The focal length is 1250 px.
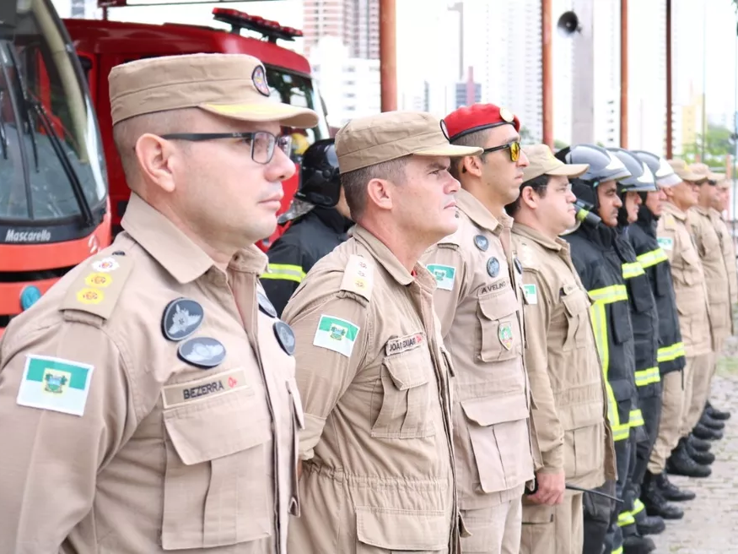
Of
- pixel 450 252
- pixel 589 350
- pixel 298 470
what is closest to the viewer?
pixel 298 470

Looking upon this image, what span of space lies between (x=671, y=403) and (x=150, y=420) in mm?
6718

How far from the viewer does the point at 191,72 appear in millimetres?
2312

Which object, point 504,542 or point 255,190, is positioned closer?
point 255,190

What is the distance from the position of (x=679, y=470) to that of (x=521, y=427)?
542 cm

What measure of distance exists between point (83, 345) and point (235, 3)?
10501mm

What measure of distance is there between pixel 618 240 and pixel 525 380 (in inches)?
99.9

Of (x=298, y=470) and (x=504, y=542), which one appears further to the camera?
(x=504, y=542)

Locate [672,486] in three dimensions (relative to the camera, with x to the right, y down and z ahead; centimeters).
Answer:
(206, 141, 847)

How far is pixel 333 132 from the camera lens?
12.4 m

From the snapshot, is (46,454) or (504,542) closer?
(46,454)

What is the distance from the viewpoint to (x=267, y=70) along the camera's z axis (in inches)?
429

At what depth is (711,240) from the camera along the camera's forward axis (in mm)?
10794

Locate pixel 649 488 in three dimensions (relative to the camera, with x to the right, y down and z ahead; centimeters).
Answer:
(181, 136, 808)

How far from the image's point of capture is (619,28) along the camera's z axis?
19512 millimetres

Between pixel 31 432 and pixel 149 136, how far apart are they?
23.5 inches

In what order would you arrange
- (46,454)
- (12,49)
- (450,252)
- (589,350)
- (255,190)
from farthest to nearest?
(12,49), (589,350), (450,252), (255,190), (46,454)

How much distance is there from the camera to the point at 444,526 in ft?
10.7

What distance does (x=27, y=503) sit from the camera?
1.99 meters

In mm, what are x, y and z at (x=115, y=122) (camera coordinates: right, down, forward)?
(-480, -294, 2385)

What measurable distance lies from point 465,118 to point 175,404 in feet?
9.52

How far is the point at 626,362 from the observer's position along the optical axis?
20.5ft

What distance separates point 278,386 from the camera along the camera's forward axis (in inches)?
94.1
